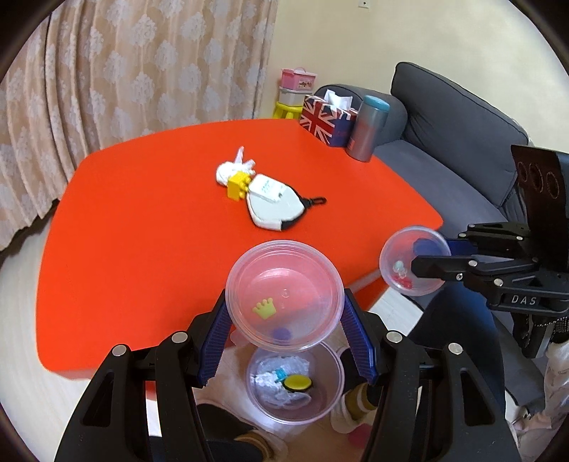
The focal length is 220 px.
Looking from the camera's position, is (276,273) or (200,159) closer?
(276,273)

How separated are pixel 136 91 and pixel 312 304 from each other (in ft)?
3.948

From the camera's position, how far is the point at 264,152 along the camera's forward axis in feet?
1.396

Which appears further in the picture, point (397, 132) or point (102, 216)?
point (397, 132)

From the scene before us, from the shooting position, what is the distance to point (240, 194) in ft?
0.990

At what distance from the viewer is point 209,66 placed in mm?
880

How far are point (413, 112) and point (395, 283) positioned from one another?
106.5 centimetres

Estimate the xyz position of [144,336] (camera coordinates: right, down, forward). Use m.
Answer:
(-0.136, 0.091, 0.161)

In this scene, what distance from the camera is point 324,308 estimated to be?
106mm

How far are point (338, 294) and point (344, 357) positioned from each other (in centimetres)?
58.9

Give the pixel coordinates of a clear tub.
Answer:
(284,295)

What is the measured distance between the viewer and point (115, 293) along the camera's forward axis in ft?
0.589

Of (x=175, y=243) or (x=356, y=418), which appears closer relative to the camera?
(x=175, y=243)

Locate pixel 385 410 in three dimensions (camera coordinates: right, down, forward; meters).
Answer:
(0.028, 0.047, 0.043)

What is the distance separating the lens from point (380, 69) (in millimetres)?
1015

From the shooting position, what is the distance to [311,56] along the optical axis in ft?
3.898

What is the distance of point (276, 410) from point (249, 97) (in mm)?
1584

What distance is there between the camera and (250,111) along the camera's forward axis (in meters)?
1.279
